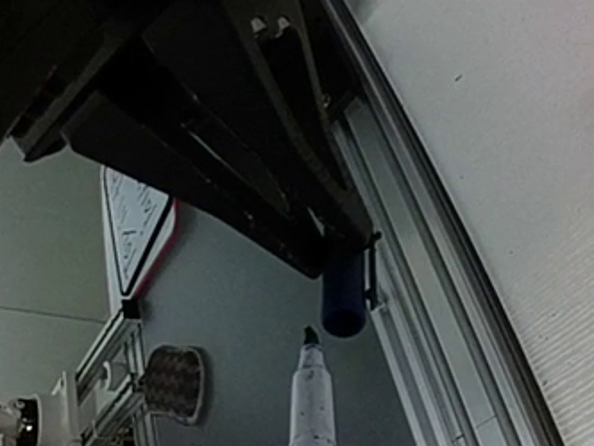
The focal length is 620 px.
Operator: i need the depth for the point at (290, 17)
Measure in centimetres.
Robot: Around 17.2 centimeters.
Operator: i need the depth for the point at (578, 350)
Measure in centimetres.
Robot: Around 33.1 centimeters.
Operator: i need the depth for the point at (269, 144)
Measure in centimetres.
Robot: Around 14.6 centimeters.
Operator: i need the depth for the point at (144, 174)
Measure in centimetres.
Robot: Around 15.4 centimeters.
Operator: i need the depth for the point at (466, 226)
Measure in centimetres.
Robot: Around 42.3 centimeters.
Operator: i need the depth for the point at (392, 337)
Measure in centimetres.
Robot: Around 44.5 centimeters.
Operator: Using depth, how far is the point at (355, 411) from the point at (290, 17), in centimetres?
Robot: 35.9 centimeters
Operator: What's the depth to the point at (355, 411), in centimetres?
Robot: The point at (355, 411) sits about 46.3 centimeters away.
